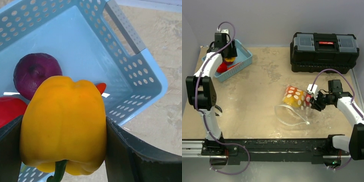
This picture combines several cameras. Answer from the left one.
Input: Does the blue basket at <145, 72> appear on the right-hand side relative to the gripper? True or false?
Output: True
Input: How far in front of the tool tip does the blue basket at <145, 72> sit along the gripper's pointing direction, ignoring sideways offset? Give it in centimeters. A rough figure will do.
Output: Still 9 cm.
